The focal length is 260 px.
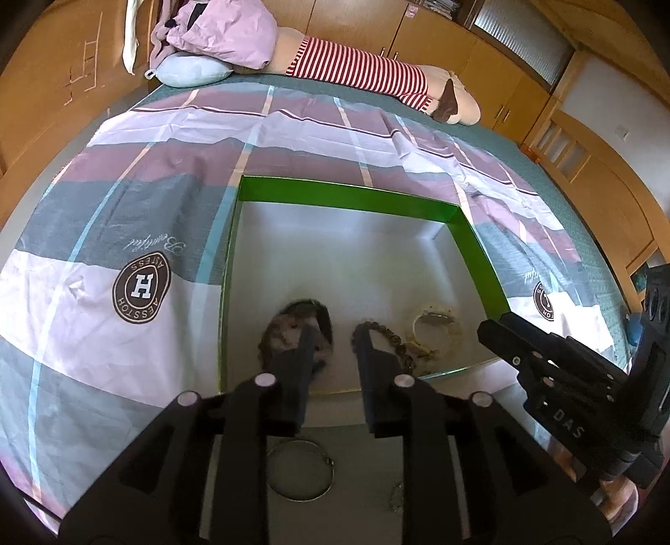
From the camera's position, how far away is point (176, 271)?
0.229 meters

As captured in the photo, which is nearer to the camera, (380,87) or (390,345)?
(390,345)

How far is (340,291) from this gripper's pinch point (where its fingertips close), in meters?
0.147

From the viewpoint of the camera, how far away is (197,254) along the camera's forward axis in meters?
0.256

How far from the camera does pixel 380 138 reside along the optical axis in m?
0.542

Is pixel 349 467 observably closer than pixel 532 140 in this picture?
Yes

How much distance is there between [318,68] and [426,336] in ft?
3.001

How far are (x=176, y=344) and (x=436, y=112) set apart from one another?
41.78 inches

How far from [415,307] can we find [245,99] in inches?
23.70

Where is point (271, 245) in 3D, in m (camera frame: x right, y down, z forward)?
(-0.072, -0.024, 0.287)

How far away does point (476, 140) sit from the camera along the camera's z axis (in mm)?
846

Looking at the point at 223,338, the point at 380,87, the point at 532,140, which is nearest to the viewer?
the point at 223,338

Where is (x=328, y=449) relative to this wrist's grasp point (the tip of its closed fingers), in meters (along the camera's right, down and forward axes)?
(-0.005, 0.122, 0.051)

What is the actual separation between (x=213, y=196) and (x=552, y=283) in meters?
0.631

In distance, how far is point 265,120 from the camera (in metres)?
0.453

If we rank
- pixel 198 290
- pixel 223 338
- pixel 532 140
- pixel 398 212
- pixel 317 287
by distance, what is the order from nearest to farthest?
pixel 223 338
pixel 198 290
pixel 317 287
pixel 398 212
pixel 532 140

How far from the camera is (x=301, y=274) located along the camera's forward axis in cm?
27.6

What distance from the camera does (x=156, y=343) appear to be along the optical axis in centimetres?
18.8

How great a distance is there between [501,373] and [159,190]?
1.725 ft

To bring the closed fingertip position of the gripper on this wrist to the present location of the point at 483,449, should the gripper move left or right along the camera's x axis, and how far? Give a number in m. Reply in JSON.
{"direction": "right", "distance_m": 0.038}

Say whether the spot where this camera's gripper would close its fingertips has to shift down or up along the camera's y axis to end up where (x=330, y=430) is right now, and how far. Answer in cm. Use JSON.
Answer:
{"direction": "down", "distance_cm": 10.8}

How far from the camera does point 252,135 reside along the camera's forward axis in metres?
0.415

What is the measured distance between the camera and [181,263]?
0.786 feet

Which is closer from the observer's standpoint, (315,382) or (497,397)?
(315,382)

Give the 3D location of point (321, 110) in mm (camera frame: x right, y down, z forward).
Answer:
(-33, -392, 563)

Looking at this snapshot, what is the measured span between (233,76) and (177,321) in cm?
83.4

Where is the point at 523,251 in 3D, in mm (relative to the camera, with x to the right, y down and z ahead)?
(368, -29, 402)
